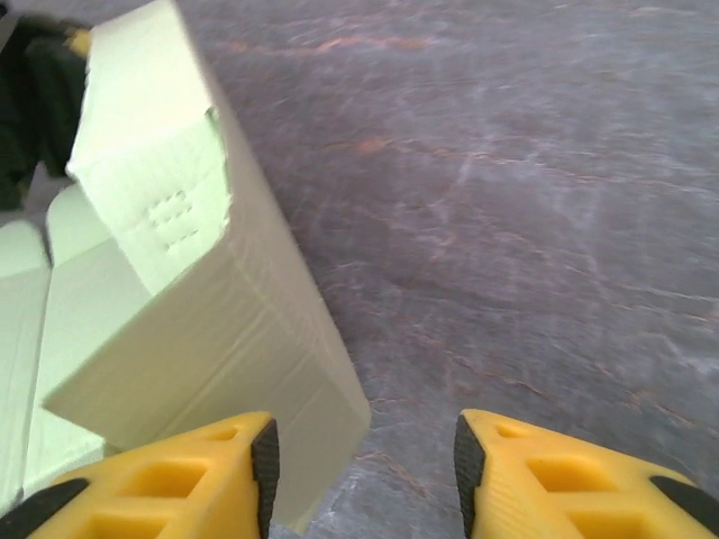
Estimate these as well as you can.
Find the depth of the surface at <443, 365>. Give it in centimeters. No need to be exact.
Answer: 20 cm
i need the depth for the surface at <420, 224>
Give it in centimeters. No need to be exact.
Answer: 24 cm
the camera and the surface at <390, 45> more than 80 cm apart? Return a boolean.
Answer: False
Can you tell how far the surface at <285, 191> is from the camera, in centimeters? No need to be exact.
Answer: 27 cm
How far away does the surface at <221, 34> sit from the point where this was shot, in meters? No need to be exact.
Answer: 0.36 m
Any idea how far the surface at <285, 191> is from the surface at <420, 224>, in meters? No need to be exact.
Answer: 0.09 m
